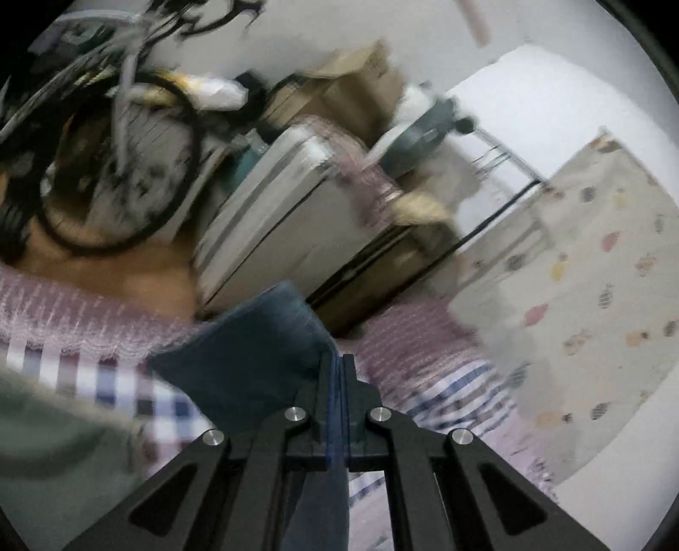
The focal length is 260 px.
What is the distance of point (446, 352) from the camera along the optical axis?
64.6 centimetres

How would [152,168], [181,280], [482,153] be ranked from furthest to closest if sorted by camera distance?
[482,153], [181,280], [152,168]

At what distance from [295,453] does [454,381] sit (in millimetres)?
621

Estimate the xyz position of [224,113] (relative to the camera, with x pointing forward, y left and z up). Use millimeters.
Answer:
(835, 456, 666)

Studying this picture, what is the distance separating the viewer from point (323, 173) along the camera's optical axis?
65.9 centimetres

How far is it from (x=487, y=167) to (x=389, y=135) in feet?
1.779

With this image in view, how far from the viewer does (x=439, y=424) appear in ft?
1.763

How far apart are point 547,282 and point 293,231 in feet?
3.535

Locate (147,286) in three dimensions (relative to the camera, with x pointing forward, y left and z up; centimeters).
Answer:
(74.1, 67.6, -2.7)

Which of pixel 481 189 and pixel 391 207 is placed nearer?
pixel 391 207

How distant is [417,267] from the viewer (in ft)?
3.427

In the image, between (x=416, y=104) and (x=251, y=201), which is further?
(x=416, y=104)

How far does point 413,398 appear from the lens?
1.867ft

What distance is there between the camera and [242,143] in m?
0.917

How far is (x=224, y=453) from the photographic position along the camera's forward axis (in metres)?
0.057

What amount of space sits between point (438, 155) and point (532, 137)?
65.4cm

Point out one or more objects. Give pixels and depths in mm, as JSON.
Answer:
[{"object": "suitcase", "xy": [271, 212], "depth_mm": 706}]

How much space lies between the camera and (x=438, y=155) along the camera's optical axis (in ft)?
3.745
